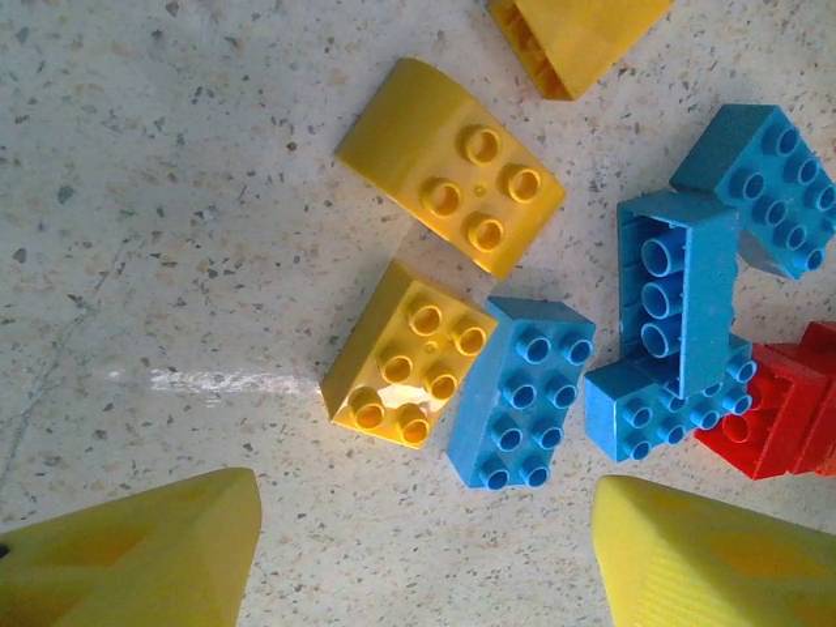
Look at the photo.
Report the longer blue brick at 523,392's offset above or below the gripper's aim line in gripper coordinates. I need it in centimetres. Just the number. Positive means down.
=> +2.4
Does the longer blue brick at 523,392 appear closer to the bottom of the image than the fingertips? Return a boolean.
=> false
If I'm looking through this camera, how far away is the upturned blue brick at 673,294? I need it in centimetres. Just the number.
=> 16.5
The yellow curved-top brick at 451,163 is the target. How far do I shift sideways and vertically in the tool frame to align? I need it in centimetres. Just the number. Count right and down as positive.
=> +0.6, -4.8
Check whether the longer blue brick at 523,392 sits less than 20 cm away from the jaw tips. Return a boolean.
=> true
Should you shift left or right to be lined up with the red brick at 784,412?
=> right
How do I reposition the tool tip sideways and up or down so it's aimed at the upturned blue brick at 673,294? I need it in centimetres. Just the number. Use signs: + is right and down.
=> +8.1, -0.3
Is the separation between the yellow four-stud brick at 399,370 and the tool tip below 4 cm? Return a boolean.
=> false
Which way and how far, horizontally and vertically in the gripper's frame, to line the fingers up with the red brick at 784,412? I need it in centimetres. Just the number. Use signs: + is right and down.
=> +14.0, +5.1
